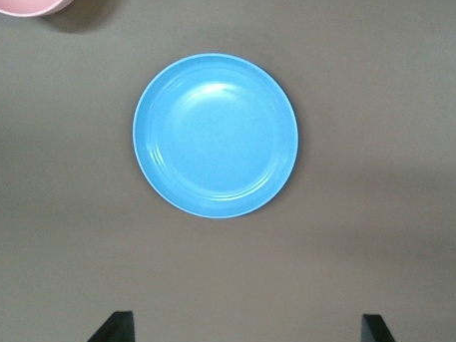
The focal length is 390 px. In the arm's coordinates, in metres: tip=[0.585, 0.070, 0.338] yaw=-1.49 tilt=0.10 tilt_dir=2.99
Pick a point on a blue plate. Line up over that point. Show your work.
Blue plate: at (217, 135)
Going straight down, the gripper lands at: (271, 175)
Gap right in the picture ≈ -0.068 m
Gap up in the picture ≈ 0.051 m
Picture right, in the arm's axes = (cos(yaw), sin(yaw)) = (cos(-1.49), sin(-1.49)) = (0.081, -0.997)
Picture up, in the arm's axes = (-sin(yaw), cos(yaw)) = (0.997, 0.081)
Move = gap right · picture right + gap up · picture up = -0.068 · (0.081, -0.997) + 0.051 · (0.997, 0.081) = (0.045, 0.072) m
New position = tip + move = (0.585, 0.070) + (0.045, 0.072) = (0.630, 0.142) m
Length of the move = √(0.045² + 0.072²) = 0.085 m
Lined up before the move (within 0.02 m)? 0.085 ≥ 0.02, so no
